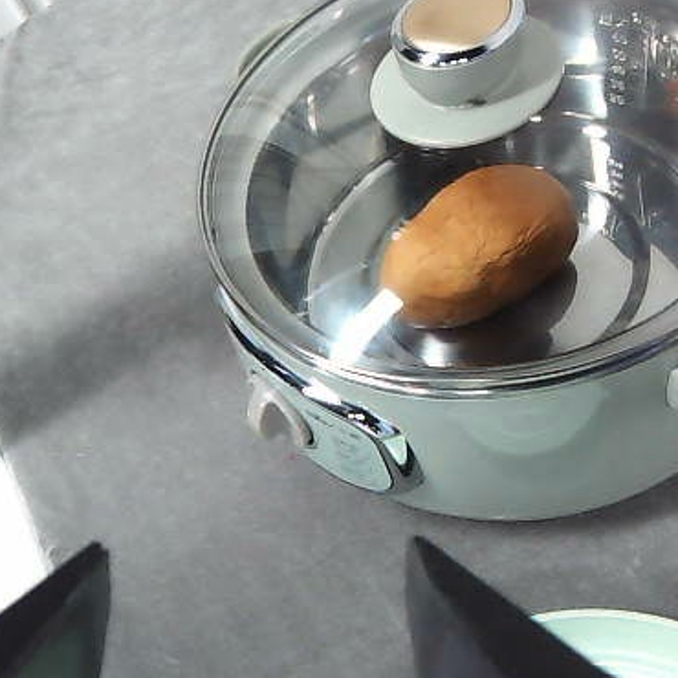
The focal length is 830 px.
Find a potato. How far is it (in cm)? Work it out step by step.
Pixel: (481, 244)
Opposite edges: (398, 306), (562, 186)
Size in the image = √((562 - 398)² + (306 - 186)²) = 203 px
True size ≈ 8.7 cm
Distance = focal length · true size / size in the image = 830 · 8.7 / 203 = 35.6 cm
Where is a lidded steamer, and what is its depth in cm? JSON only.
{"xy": [513, 299], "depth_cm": 38.2}
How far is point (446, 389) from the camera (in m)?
0.285
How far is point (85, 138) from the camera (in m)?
0.643
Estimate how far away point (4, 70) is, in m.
0.729
